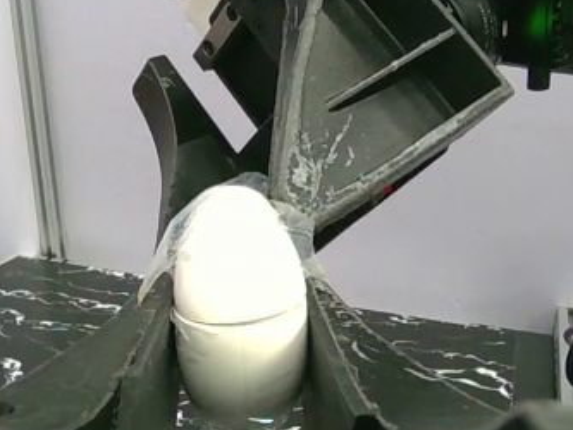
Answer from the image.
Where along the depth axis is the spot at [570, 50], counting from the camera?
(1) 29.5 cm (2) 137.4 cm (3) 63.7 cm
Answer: 1
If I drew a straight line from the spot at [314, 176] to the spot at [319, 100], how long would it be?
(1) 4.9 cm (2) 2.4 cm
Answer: 2
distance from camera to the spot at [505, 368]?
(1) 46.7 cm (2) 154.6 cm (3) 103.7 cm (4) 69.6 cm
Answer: 4
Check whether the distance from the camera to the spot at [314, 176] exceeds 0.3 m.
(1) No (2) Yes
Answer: 1
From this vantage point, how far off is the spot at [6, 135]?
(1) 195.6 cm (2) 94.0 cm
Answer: 2
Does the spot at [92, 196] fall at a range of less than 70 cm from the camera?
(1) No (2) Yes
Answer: 1
